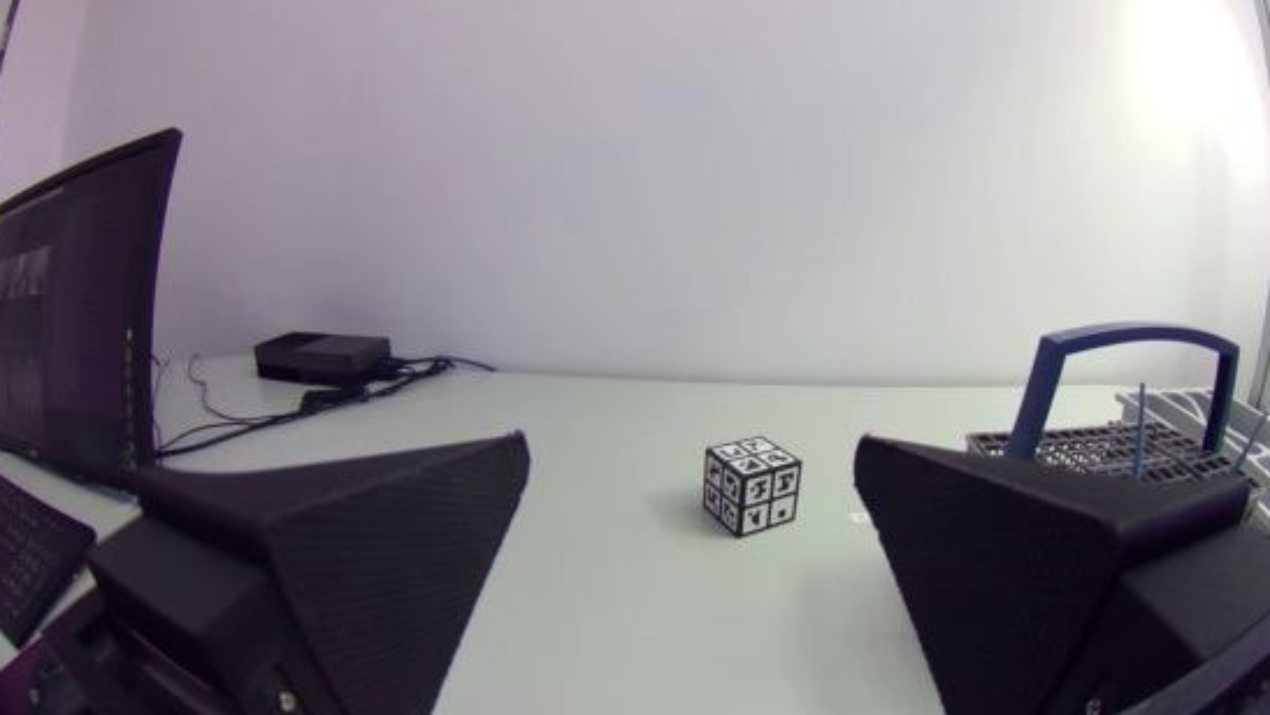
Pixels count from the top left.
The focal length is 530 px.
Is the small patterned cube near 751,470 wider than a width of 15 centimeters?

No

Would a person carrying the small patterned cube near 751,470 over to the blue handle have to move it toward the right or the left side of the photo?

right

relative to the camera, is the blue handle farther or closer than the small patterned cube near 751,470?

closer

Determine whether the small patterned cube near 751,470 is down or up from the blue handle in the image.

down

